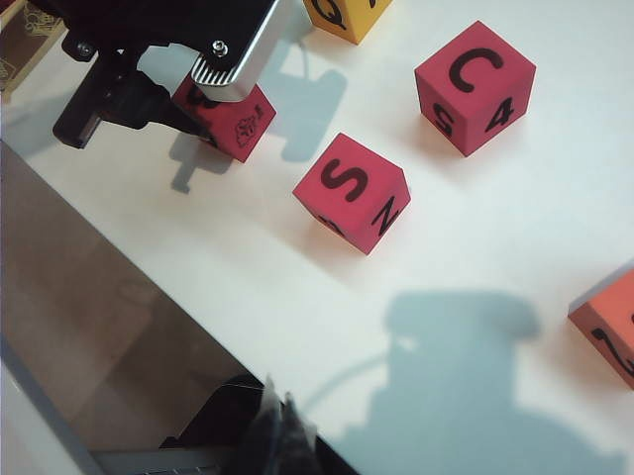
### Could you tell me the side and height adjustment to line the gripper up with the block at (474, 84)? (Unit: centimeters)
Right by 9.5 cm, then up by 1.7 cm.

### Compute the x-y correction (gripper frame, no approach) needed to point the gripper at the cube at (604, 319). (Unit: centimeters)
Right by 14.2 cm, then down by 6.6 cm.

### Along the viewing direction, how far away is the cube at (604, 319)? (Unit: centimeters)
21.7 cm.

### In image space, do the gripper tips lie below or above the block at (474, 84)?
Below.

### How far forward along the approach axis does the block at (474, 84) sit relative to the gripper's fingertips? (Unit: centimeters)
22.0 cm.

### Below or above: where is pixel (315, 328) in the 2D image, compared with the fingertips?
Above.

